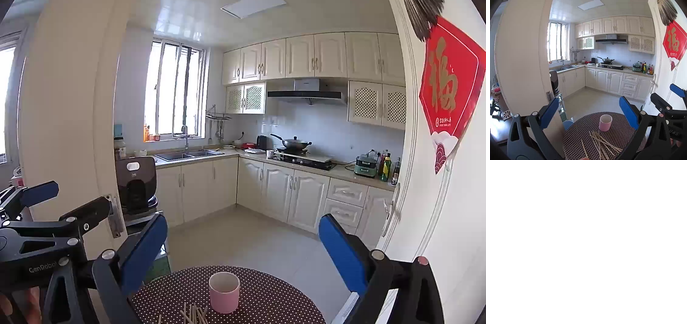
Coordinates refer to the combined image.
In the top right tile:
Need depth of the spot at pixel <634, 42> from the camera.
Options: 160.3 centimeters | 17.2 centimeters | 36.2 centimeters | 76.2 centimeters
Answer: 160.3 centimeters
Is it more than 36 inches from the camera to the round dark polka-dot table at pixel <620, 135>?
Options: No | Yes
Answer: No
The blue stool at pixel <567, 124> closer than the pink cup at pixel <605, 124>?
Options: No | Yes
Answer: No
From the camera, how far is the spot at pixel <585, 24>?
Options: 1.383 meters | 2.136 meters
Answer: 2.136 meters
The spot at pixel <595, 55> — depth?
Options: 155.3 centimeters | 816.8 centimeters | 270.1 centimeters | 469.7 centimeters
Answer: 270.1 centimeters
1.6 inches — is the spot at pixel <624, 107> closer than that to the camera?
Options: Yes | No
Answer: No
